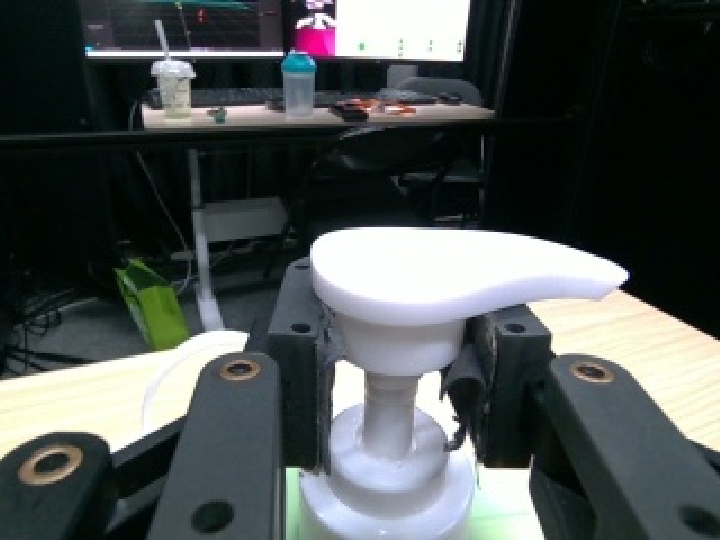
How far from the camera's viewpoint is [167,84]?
1.189 metres

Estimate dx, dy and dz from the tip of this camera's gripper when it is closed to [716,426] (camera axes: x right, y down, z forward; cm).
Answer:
(32.6, 13.8, 34.7)

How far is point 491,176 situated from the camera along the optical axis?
152.9 centimetres

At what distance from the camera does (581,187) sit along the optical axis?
4.799ft

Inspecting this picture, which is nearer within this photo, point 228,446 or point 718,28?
point 228,446

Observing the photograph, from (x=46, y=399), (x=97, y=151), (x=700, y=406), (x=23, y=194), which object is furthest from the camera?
(x=23, y=194)

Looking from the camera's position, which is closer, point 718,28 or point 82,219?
point 718,28

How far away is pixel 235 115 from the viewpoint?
4.211 feet

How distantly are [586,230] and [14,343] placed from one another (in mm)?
1842

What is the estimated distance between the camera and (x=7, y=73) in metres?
1.397

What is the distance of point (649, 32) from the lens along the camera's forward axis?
1.276m

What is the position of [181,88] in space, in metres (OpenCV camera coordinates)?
(-0.447, -0.453, 1.203)

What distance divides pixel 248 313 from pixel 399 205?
27.02 inches

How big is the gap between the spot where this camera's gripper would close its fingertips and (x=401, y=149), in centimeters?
126.3

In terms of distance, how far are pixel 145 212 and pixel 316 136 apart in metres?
1.102

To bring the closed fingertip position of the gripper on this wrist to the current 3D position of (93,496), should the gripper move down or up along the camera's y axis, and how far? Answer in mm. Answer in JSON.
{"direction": "down", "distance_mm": 17}

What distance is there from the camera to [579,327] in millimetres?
610

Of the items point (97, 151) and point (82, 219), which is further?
point (82, 219)

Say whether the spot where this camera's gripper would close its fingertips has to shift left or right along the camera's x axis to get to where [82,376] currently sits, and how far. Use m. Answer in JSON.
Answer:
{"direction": "left", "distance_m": 0.284}

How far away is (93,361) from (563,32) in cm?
165.8

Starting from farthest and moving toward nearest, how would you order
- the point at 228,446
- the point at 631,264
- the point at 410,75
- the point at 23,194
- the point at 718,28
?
the point at 410,75
the point at 23,194
the point at 631,264
the point at 718,28
the point at 228,446

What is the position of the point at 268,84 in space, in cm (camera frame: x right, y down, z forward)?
(-34.8, -70.7, 184.8)

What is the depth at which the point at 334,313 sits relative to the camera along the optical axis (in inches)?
3.50

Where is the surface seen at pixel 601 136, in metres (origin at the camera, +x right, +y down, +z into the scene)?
(0.687, -0.380, 1.404)

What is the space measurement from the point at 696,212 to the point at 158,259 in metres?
1.913

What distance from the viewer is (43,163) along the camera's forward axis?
1.542 meters
